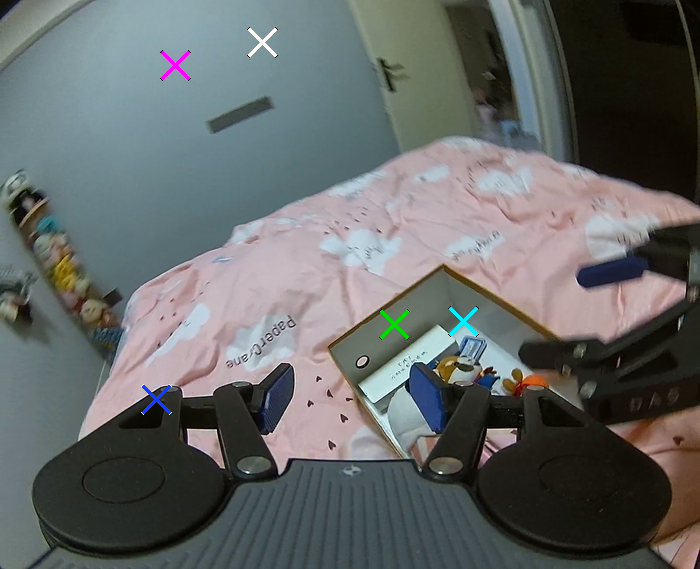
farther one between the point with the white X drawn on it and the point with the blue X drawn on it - the point with the white X drawn on it
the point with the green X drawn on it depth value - 18.3 inches
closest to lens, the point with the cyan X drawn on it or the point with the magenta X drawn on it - the point with the cyan X drawn on it
